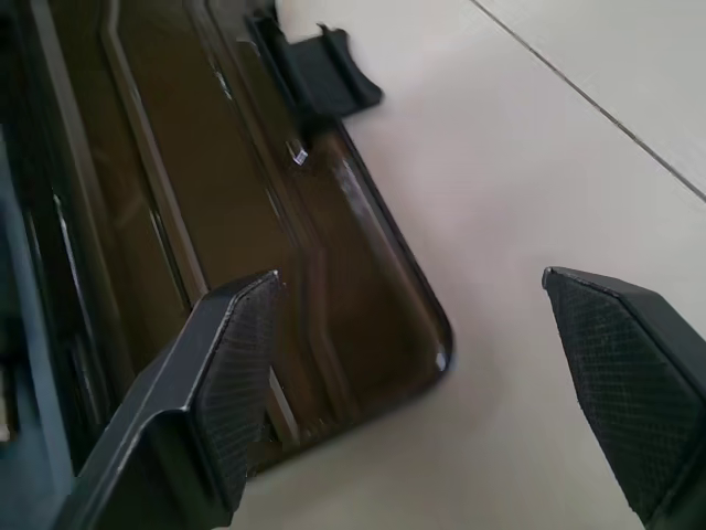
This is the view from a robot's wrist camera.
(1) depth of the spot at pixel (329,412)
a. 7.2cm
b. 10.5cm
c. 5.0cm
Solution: b.
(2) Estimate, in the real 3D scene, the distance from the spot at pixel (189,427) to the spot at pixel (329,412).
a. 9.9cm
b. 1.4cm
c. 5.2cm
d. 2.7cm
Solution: c.
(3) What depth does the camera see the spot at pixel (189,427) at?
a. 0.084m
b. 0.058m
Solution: b.
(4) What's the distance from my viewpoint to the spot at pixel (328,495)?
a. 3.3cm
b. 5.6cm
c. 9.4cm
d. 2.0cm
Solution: c.
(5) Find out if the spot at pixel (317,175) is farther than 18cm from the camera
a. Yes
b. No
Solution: b.
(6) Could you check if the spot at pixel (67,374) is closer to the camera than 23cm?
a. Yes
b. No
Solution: a.
